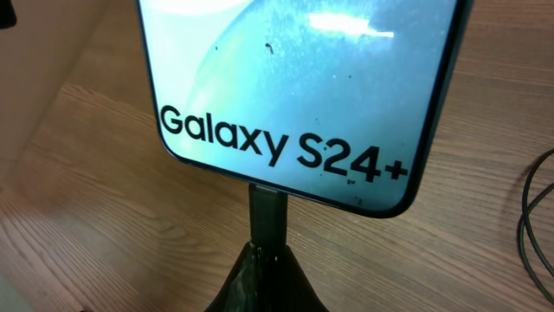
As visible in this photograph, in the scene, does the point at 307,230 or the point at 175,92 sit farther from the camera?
the point at 307,230

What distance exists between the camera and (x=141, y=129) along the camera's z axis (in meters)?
0.566

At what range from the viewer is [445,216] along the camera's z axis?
1.149 ft

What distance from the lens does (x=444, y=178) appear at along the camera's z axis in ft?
1.188

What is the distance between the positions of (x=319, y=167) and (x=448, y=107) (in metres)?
0.397

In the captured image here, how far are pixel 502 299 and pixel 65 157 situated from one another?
0.800 metres

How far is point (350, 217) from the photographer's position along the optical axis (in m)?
0.388

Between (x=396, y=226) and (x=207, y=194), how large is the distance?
29.3 cm

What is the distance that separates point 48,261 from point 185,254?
0.321 metres

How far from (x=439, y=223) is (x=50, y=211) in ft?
2.372

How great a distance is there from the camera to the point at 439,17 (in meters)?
0.048

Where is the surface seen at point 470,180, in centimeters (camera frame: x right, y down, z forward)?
(24.8, 3.2, 35.2)

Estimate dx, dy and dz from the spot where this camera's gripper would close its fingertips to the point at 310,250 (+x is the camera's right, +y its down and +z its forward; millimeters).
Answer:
(51, 98, 298)

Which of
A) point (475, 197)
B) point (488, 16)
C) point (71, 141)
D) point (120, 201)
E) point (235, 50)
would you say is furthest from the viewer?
point (71, 141)

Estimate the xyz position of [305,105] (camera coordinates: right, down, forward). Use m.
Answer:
(0.007, -0.011, 0.064)

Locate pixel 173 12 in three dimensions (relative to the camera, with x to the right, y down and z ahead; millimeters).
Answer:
(-24, -34, 67)

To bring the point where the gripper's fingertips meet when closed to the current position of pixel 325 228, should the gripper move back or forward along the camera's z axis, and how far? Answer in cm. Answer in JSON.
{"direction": "forward", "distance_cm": 29.9}

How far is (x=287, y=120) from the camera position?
6.7 cm

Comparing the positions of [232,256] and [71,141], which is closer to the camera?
[232,256]

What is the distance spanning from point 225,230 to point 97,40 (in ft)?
2.012

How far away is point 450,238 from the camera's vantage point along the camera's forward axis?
34.2 cm

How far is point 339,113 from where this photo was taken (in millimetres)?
61

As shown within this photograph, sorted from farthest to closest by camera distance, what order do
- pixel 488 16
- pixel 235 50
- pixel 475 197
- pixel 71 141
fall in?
pixel 71 141 > pixel 488 16 > pixel 475 197 > pixel 235 50

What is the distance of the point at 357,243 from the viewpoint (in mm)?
376

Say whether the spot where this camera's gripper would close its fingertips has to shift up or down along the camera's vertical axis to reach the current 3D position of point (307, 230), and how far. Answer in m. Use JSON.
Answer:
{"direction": "down", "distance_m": 0.072}

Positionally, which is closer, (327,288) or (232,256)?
(327,288)

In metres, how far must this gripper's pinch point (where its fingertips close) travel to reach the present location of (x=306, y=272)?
0.321
